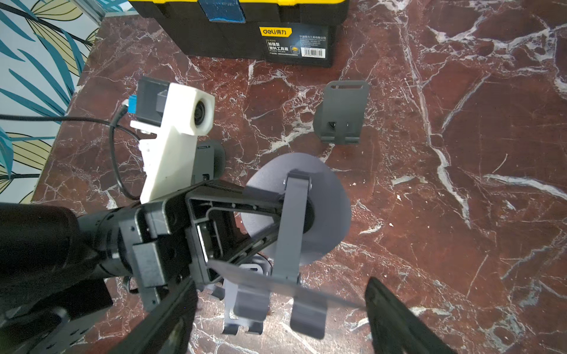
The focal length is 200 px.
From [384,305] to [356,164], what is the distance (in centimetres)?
26.9

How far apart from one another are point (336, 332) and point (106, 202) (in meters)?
0.474

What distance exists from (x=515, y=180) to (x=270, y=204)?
0.362 meters

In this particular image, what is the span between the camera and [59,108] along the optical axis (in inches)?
21.11

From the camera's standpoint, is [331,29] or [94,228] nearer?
[94,228]

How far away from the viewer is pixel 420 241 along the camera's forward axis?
28.4 centimetres

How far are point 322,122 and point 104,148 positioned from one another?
474 mm

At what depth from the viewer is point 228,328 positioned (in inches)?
11.13

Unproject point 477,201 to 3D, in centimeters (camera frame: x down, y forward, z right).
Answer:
(3.6, 28.1, 28.1)

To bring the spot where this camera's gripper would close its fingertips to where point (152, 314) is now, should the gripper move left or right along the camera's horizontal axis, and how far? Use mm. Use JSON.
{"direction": "left", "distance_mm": 46}

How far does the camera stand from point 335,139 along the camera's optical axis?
1.021 feet

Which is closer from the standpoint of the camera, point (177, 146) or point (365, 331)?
point (177, 146)

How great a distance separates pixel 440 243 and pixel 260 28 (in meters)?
0.405

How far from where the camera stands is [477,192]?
28.3 cm

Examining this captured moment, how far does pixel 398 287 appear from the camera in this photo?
0.277 metres

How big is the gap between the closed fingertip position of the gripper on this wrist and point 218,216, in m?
0.075

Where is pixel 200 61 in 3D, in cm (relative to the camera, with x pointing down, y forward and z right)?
(-23.4, 44.1, -17.3)

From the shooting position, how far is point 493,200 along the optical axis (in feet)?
0.910

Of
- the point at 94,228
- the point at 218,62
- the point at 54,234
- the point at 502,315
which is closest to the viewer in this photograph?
the point at 54,234

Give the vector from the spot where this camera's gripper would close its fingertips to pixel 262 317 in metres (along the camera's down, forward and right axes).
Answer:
(0.031, 0.027, -0.010)

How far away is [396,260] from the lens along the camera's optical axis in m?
0.284

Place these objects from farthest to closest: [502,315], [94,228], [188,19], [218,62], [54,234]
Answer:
[218,62] → [188,19] → [502,315] → [94,228] → [54,234]

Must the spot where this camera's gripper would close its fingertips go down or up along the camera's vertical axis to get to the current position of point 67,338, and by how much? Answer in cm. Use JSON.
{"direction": "down", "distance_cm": 7.4}

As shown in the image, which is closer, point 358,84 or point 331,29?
point 358,84

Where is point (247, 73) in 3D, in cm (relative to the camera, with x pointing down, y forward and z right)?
(-19.3, 40.8, -6.4)

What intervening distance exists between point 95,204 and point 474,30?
0.767 metres

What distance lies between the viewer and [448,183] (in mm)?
293
